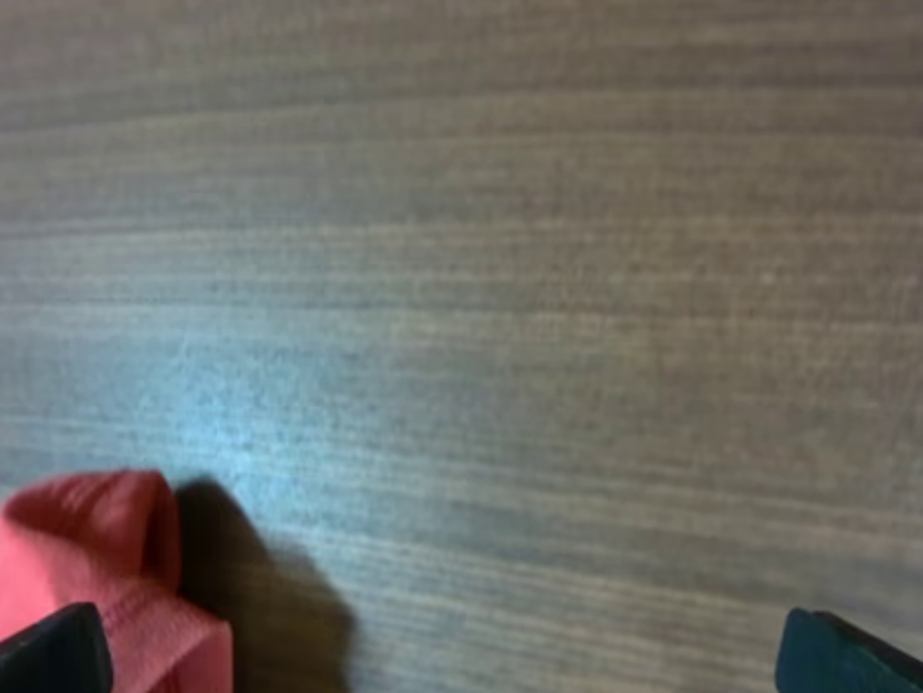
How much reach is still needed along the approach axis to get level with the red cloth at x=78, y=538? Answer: approx. 3.5 inches
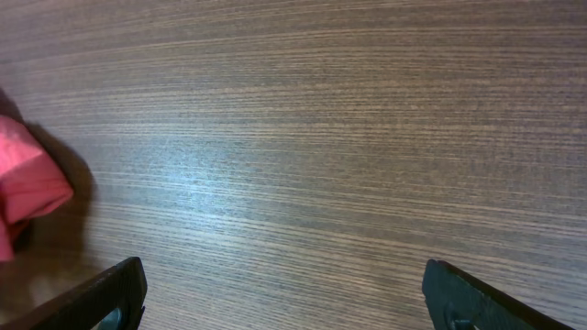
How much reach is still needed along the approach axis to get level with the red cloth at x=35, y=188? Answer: approx. 5.1 inches
